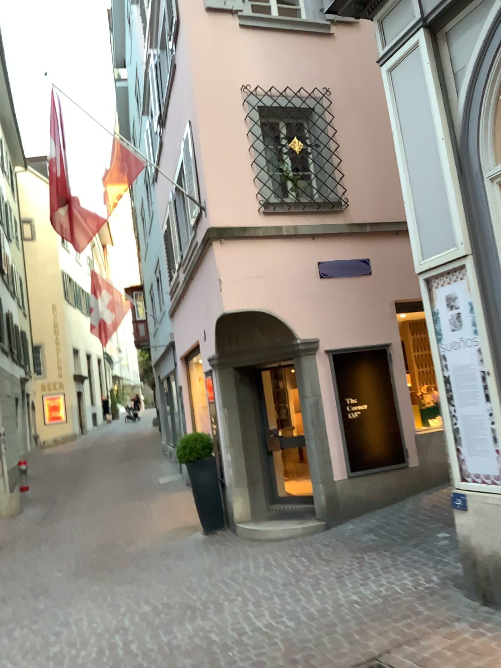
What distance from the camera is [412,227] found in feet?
13.7

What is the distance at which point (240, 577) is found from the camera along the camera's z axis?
16.3 ft

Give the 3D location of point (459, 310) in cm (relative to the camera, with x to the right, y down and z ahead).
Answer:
(147, -11, 392)

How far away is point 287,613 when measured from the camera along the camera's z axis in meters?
4.04

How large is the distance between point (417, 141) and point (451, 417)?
80.1 inches

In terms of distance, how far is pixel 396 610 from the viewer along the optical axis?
3832mm

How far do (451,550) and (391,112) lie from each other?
12.0 ft

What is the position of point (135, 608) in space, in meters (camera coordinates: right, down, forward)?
(-0.94, 2.32, 4.62)

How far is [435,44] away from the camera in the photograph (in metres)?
4.01

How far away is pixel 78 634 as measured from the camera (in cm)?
432

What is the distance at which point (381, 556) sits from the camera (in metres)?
4.94

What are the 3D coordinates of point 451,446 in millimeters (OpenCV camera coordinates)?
(1458, 861, 4039)

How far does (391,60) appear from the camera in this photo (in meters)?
4.34

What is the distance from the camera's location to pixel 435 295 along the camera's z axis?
13.4 feet
